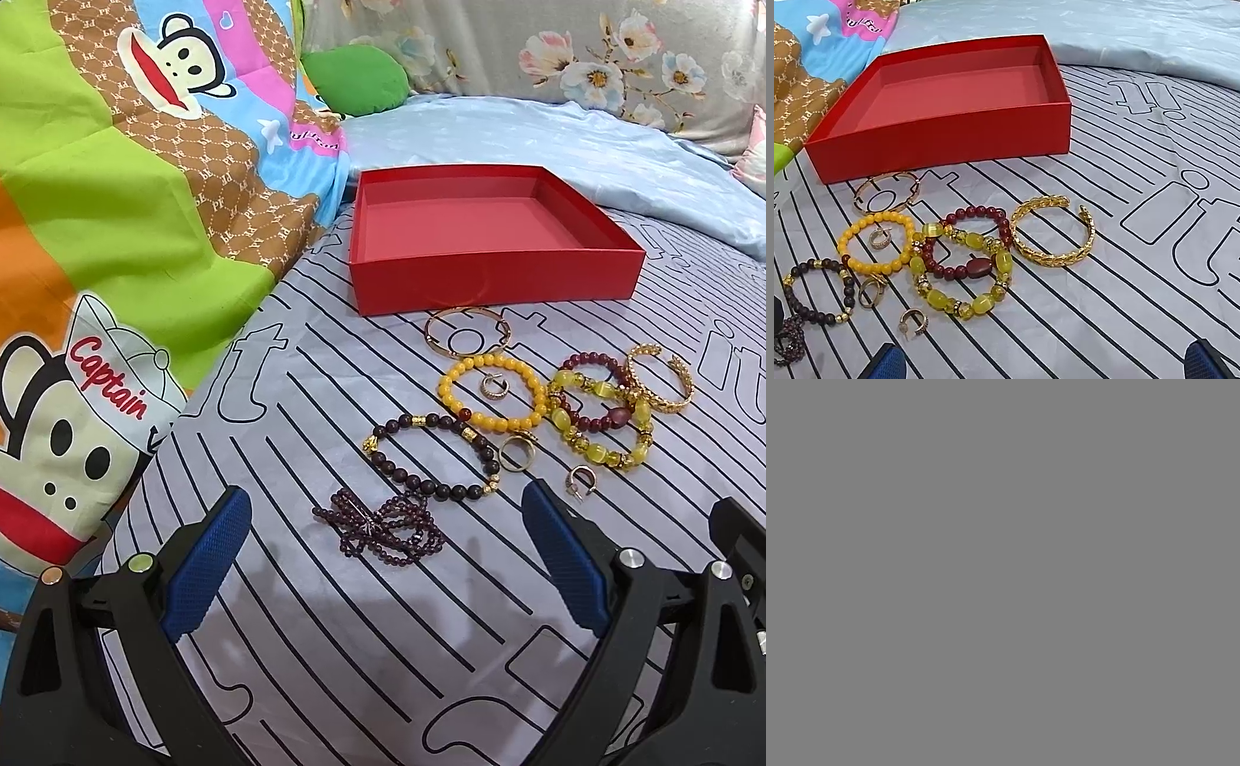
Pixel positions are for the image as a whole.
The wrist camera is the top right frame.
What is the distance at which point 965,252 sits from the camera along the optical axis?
231 mm

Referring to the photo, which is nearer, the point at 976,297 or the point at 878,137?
the point at 976,297

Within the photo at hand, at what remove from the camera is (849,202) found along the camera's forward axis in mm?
287

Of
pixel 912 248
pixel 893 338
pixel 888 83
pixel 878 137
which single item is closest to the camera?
pixel 893 338

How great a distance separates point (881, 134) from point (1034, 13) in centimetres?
47.0

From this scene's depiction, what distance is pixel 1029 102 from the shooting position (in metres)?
0.39

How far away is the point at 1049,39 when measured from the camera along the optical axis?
0.47 m

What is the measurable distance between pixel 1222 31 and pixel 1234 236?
616 millimetres

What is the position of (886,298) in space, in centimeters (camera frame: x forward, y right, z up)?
(20.8, -7.9, -6.7)

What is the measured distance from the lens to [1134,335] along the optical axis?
170 mm

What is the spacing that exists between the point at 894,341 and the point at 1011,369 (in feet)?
0.24

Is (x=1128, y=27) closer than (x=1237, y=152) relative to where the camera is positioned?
No

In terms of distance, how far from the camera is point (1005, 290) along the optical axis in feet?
0.67

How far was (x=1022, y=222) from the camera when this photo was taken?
0.802ft

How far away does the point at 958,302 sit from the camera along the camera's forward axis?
7.58 inches

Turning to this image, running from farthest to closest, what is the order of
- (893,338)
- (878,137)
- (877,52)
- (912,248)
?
1. (877,52)
2. (878,137)
3. (912,248)
4. (893,338)

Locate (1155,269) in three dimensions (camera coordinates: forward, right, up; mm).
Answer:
(203, 94, -49)

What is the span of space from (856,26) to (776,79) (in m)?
0.24

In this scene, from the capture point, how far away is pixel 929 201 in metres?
0.27

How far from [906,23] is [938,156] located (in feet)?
1.58

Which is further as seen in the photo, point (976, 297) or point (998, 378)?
point (976, 297)

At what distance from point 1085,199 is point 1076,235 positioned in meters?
0.04

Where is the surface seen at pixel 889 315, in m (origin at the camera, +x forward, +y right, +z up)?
(0.198, -0.075, -0.075)
